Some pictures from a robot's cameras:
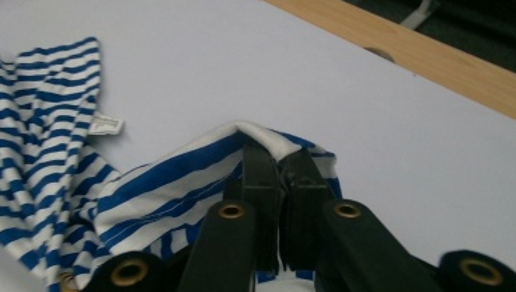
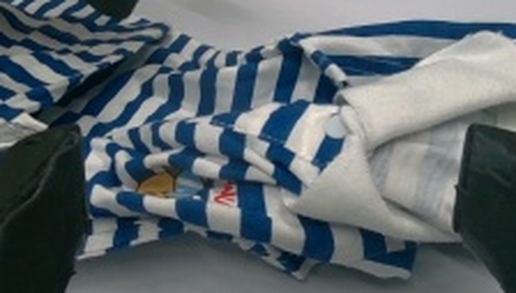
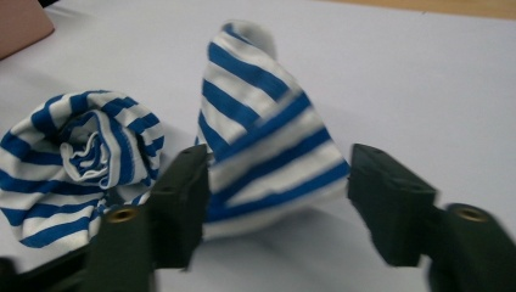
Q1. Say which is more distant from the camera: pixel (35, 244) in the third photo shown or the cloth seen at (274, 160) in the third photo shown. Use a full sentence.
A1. Ranking pixel (35, 244) in the third photo shown and the cloth seen at (274, 160) in the third photo shown by depth, the farther comes out as pixel (35, 244) in the third photo shown.

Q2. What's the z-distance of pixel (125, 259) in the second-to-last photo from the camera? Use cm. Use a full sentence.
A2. As far as I can tell, pixel (125, 259) in the second-to-last photo is 18.8 cm from the camera.

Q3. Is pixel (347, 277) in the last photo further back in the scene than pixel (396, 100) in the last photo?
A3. No.

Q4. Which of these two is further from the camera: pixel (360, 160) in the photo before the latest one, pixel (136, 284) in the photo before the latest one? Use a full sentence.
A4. Of pixel (360, 160) in the photo before the latest one and pixel (136, 284) in the photo before the latest one, the more distant from the viewpoint is pixel (136, 284) in the photo before the latest one.

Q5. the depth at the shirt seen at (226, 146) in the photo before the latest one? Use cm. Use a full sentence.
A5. The distance between the lens and the shirt seen at (226, 146) in the photo before the latest one is 16.6 cm.

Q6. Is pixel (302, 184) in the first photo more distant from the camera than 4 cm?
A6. Yes.

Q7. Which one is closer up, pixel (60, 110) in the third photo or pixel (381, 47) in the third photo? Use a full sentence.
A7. For pixel (60, 110) in the third photo versus pixel (381, 47) in the third photo, closer to the camera is pixel (60, 110) in the third photo.

